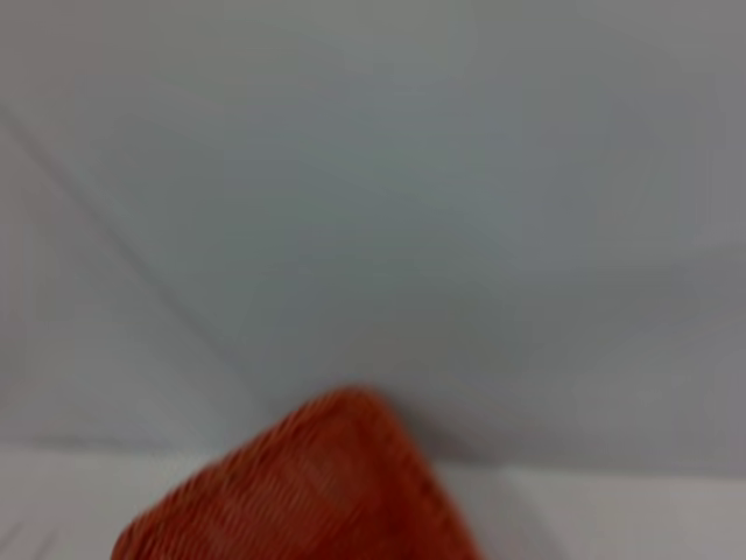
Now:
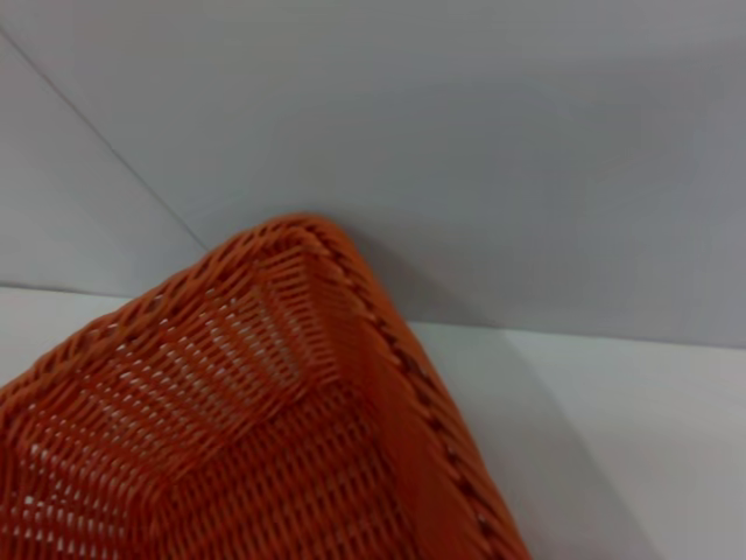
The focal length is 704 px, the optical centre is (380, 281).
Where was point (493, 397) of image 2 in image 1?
[487, 531]
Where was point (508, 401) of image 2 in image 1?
[498, 534]
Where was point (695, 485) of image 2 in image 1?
out of view
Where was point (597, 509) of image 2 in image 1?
out of view
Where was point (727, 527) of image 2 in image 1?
out of view
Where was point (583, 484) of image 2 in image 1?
out of view
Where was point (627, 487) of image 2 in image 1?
out of view
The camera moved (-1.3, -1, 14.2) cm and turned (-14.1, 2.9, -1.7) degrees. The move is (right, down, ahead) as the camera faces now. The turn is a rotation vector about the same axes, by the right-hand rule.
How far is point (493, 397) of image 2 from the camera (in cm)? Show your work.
In image 1: (487, 531)
Lens distortion: small
With the camera's turn undone = (487, 531) rotated by (14.1, -2.9, 1.7) degrees = (441, 350)
Disparity in x = 441 − 493 = -52 px
Pixels from centre = 441 − 380 = 61 px
Depth = (focal length × move right − pixels from centre × move ahead) / disparity = (704 × (-1.3) − 61 × 14.2) / (-52) = (-915.2 − 866.2) / (-52) = -1781.4 / (-52) = 34.3 cm
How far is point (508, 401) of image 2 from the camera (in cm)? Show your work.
In image 1: (498, 534)
Lens distortion: small
With the camera's turn undone = (498, 534) rotated by (14.1, -2.9, 1.7) degrees = (451, 352)
Disparity in x = 451 − 508 = -57 px
Pixels from centre = 451 − 380 = 71 px
Depth = (focal length × move right − pixels from centre × move ahead) / disparity = (704 × (-1.3) − 71 × 14.2) / (-57) = (-915.2 − 1008.2) / (-57) = -1923.4 / (-57) = 33.7 cm
